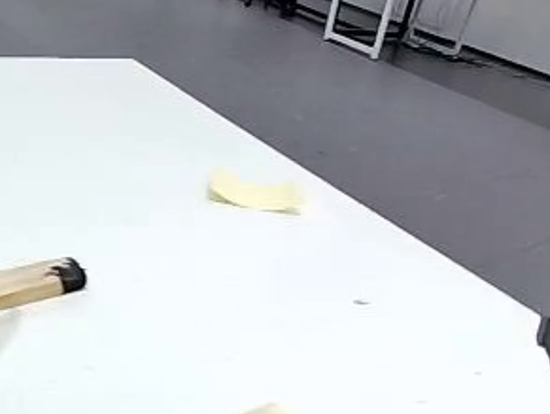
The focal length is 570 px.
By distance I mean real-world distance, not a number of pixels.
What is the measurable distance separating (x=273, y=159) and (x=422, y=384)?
0.324m

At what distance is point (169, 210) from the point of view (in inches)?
18.07

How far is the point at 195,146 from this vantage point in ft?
1.931

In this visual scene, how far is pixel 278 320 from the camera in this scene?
0.355m

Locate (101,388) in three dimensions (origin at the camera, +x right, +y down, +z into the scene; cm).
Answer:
(-8.7, 9.0, 27.5)

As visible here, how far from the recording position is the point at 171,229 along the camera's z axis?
0.431 meters

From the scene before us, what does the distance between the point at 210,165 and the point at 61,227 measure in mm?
186

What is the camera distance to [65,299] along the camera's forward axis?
1.088ft

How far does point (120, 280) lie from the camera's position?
1.180ft

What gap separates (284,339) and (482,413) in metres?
0.120

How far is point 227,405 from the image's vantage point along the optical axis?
28.2 cm

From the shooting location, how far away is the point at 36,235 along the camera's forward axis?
1.274 ft

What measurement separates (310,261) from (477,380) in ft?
0.485

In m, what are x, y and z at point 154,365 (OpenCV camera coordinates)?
(-0.065, 0.085, 0.297)

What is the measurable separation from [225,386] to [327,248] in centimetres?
18.5

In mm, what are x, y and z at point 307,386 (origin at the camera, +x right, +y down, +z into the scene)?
(18, 99, 306)

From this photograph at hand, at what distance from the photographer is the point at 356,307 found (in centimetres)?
38.6
